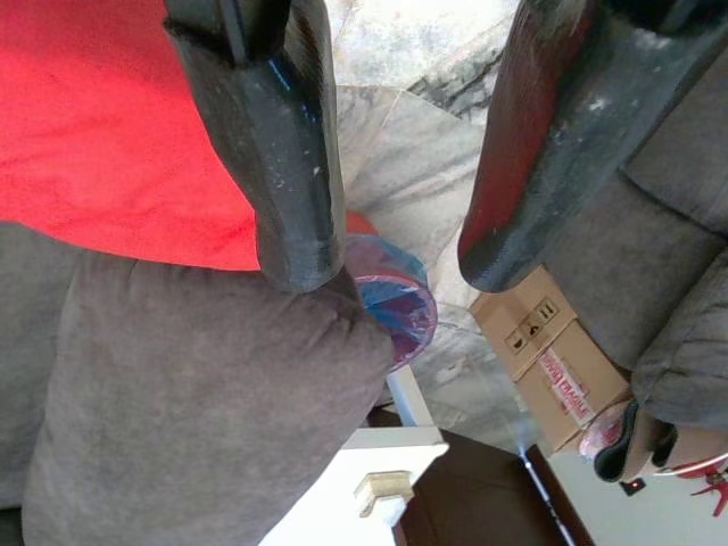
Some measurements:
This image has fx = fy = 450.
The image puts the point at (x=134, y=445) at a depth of 14.6 inches.
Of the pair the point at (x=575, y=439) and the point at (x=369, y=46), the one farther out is the point at (x=575, y=439).
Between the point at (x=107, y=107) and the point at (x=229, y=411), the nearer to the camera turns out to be the point at (x=107, y=107).
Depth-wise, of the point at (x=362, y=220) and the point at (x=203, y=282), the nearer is the point at (x=203, y=282).
